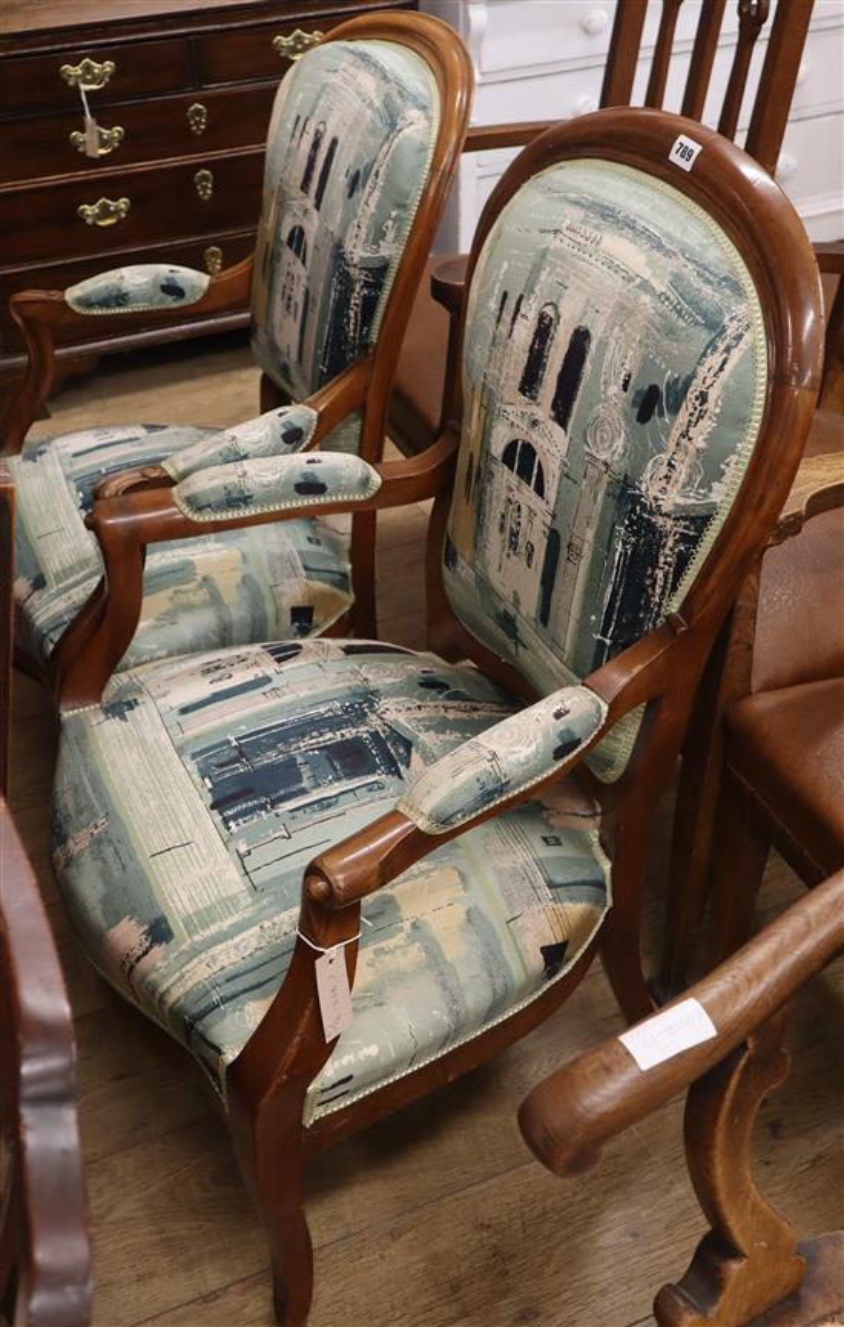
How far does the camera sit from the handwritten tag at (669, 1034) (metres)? about 1.37 meters
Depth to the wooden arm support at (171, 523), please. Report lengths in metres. about 1.95 meters
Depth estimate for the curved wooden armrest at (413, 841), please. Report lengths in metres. about 1.60 meters
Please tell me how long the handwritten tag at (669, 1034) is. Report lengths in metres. about 0.06 meters
